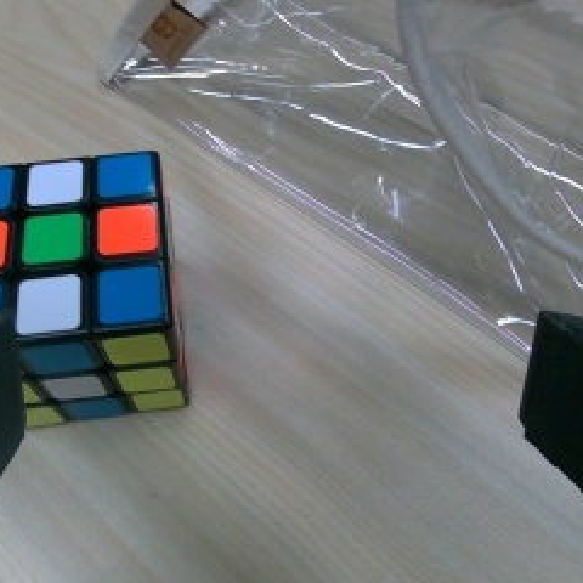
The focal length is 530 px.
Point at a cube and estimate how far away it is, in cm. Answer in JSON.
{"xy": [57, 285], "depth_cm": 12.4}
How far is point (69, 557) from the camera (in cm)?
14.4
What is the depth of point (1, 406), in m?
0.08
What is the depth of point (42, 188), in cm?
13.9
